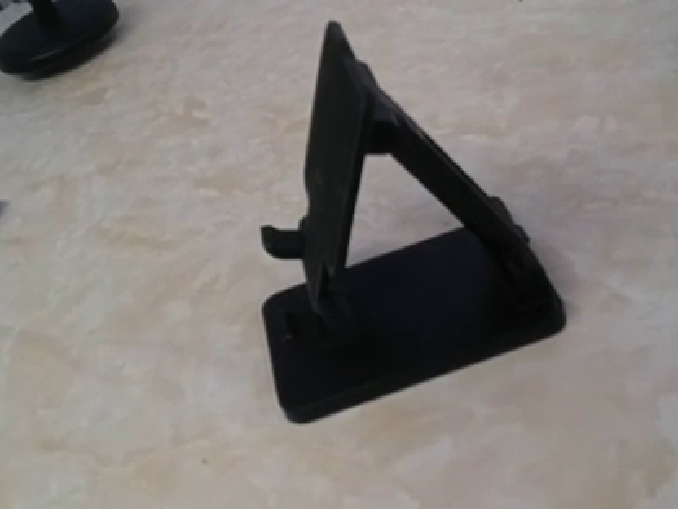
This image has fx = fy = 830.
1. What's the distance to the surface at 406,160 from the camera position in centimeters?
26.8
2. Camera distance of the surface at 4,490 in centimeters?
32.8
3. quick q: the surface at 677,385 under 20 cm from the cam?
no
